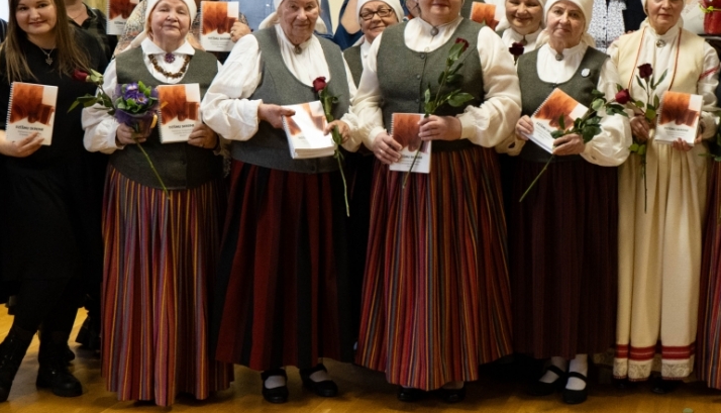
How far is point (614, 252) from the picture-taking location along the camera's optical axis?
389cm

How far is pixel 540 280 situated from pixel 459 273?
0.31 metres

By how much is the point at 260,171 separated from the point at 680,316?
5.32ft

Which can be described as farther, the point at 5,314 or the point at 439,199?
the point at 5,314

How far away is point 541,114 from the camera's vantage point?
3642 millimetres

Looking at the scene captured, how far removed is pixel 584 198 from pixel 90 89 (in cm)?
187

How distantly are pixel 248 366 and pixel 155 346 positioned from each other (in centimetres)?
34

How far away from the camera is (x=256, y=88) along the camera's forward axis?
12.5 feet

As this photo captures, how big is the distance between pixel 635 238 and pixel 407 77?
40.8 inches

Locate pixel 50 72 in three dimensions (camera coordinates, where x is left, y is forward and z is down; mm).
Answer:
(1103, 4016, -490)

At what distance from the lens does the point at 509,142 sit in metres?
3.84

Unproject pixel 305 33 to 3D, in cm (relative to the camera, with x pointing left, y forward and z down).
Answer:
(19, 385, -62)

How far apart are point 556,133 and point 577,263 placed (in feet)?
1.69

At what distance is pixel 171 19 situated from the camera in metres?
3.84

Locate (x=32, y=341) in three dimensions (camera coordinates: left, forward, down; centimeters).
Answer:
(143, 504, 59)

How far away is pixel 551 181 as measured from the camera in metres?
3.82

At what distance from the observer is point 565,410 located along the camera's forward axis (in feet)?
12.9

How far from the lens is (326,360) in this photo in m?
4.58

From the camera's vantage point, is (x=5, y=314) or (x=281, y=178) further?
(x=5, y=314)

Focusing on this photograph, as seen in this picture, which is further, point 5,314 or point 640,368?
point 5,314

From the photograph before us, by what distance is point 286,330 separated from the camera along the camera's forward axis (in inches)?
158
